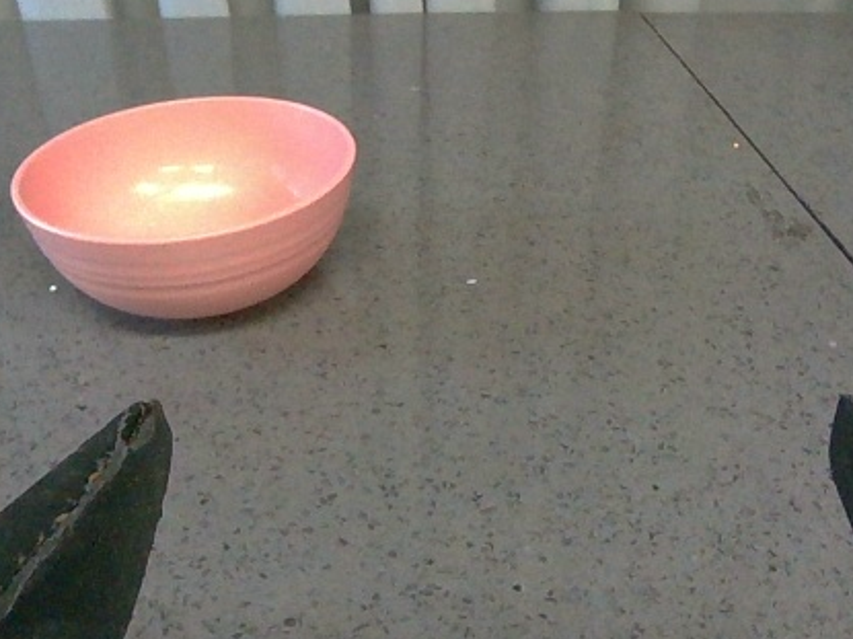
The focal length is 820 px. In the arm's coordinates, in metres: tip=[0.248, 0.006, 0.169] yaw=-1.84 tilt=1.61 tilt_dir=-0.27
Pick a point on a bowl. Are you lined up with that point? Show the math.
Bowl: at (188, 204)
Going straight down, the gripper lands: below the picture
Gap right in the picture ≈ -0.118 m
Gap up in the picture ≈ 0.273 m
Picture right, in the arm's axes = (cos(yaw), sin(yaw)) = (cos(-1.84), sin(-1.84)) = (-0.266, -0.964)
Picture up, in the arm's axes = (-sin(yaw), cos(yaw)) = (0.964, -0.266)
Move = gap right × picture right + gap up × picture up = -0.118 × (-0.266, -0.964) + 0.273 × (0.964, -0.266) = (0.295, 0.041) m
Goal = tip + move = (0.248, 0.006) + (0.295, 0.041) = (0.543, 0.047) m
Distance to move = √(0.295² + 0.041²) = 0.298 m
Lined up (within 0.02 m)? 0.298 ≥ 0.02, so no
